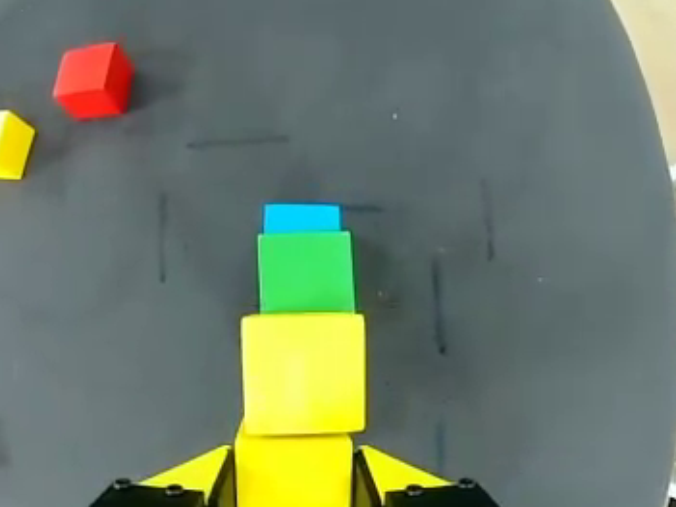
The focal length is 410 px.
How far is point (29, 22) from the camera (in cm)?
17.8
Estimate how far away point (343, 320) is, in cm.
9.8
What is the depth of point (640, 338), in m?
0.199
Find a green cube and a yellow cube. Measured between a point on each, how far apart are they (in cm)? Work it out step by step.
Green cube: pixel (307, 265), depth ≈ 12.8 cm
Yellow cube: pixel (303, 361), depth ≈ 9.8 cm
Difference across the image ≈ 2.6 cm
Depth difference = 12.8 - 9.8 = 3.0 cm
Total distance = sqrt(difference across the image^2 + depth difference^2) = sqrt(2.6^2 + 3.0^2) = 4.0 cm
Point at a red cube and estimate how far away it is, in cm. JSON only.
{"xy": [97, 72], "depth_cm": 15.4}
